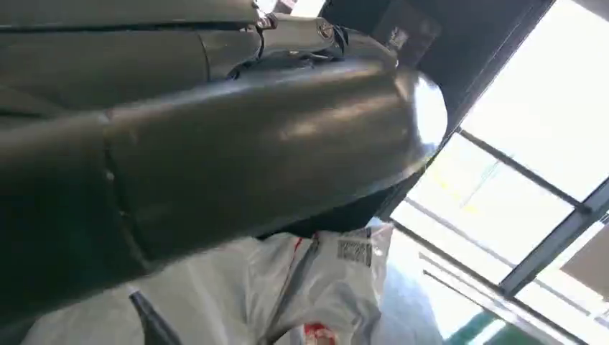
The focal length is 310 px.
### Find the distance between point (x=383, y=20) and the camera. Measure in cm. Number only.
24.3

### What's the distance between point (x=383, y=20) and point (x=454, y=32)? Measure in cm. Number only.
5.5

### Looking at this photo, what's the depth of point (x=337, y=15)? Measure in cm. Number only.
25.1

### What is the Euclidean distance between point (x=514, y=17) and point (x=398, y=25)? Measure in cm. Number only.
8.2

